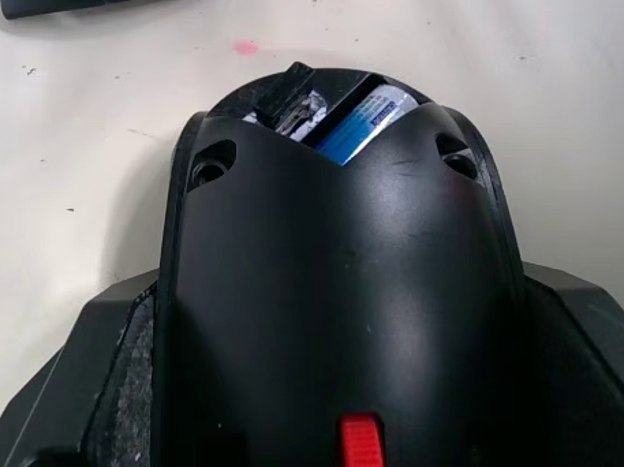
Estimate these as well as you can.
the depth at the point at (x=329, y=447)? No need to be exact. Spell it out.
seven centimetres

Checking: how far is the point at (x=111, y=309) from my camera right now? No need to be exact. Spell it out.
seven centimetres

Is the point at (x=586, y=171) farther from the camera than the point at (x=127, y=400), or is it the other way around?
the point at (x=586, y=171)

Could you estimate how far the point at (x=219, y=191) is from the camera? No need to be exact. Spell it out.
nine centimetres

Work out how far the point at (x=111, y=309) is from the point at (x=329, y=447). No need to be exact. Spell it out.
three centimetres

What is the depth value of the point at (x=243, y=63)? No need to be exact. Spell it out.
thirteen centimetres

